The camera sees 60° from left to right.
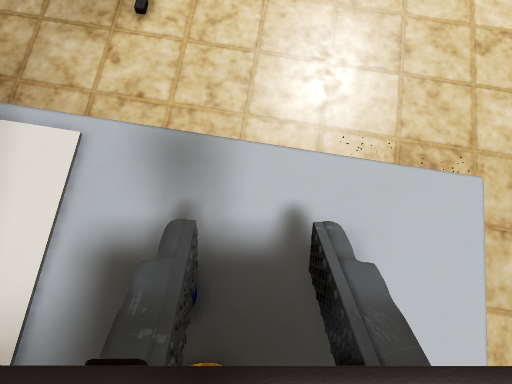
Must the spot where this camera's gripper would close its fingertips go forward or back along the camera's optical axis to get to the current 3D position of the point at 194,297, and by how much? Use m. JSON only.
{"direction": "forward", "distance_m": 0.029}

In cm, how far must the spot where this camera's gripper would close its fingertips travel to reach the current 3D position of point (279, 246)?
4.9

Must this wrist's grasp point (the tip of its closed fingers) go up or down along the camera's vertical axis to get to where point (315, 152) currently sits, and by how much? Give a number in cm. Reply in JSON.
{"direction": "up", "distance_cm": 3.9}

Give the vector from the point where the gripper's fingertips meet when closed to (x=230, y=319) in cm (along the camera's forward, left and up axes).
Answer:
(3.5, 1.1, -3.8)

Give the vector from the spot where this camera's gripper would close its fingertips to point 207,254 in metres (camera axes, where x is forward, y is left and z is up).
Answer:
(0.044, 0.022, -0.010)

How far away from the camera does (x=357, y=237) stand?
213 millimetres

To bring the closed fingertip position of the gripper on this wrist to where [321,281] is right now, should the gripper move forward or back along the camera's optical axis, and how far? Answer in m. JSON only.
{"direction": "back", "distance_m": 0.021}

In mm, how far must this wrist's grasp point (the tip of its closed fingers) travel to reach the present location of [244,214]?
52

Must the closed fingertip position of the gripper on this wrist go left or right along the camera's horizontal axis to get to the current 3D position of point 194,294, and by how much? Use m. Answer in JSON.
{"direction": "left", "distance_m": 0.026}

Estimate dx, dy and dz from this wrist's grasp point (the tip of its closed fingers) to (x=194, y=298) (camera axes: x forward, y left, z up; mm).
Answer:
(29, 26, -27)

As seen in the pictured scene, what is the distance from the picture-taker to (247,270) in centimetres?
20.5

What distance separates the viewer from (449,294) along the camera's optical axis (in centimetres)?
20.7

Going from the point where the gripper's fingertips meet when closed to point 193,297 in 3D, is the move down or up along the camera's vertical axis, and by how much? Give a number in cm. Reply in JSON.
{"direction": "down", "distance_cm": 2.6}

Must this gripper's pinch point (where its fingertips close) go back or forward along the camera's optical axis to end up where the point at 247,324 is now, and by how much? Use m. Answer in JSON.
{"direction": "forward", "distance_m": 0.035}

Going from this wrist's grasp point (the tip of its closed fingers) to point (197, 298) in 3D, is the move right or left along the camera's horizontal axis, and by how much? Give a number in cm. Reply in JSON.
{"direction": "left", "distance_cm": 2.6}

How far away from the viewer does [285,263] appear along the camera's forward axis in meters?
0.207

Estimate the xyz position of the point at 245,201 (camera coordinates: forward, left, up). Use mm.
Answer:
(216, 5, -5)
